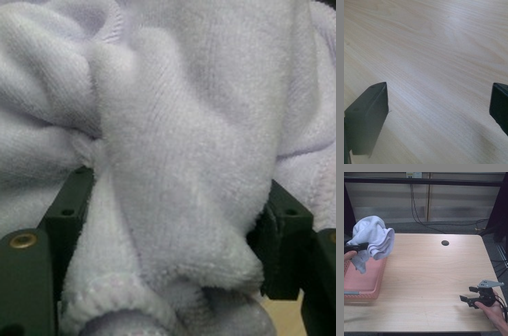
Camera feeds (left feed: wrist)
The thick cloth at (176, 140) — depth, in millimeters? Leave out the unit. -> 74
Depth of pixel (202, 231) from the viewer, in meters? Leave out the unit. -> 0.070
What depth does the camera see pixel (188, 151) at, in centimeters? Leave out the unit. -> 7.3
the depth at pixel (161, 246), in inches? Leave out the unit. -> 2.8
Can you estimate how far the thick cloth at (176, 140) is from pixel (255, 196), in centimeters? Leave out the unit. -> 2.4
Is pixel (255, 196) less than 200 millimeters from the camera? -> yes
